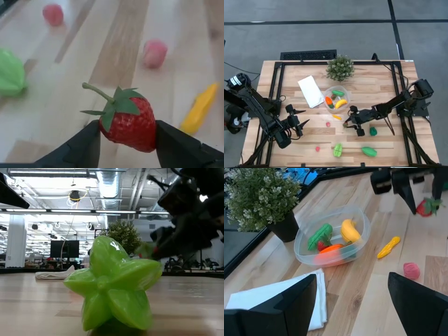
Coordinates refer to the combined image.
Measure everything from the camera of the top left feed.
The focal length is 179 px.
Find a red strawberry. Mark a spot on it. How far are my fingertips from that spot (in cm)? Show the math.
Where the fingertips would meet: pixel (127, 127), depth ≈ 10.9 cm
Red strawberry: pixel (128, 122), depth ≈ 9.3 cm
Ahead = object depth - fingertip depth = 9.3 - 10.9 = -1.6 cm
Right of the fingertips ≈ -0.1 cm
Down from the fingertips ≈ -0.5 cm
Straight-line distance = √(ahead² + right² + down²) = √((-1.6)² + (-0.1)² + (-0.5)²) = 1.7 cm
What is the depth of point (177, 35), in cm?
23.8
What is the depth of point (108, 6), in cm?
29.3
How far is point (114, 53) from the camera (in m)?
0.22
